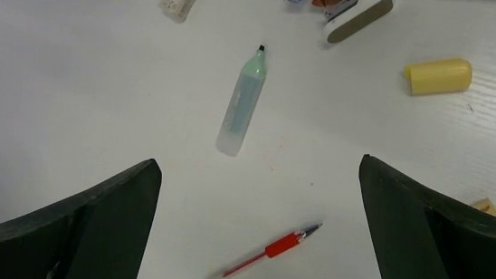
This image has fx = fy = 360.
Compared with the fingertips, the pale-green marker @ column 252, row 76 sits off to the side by 11 millimeters to the left.
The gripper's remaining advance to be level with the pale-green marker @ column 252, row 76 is 157 millimeters.
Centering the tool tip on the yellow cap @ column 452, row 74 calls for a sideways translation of 132 millimeters to the right.
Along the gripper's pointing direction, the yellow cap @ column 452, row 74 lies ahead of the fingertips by 102 millimeters.
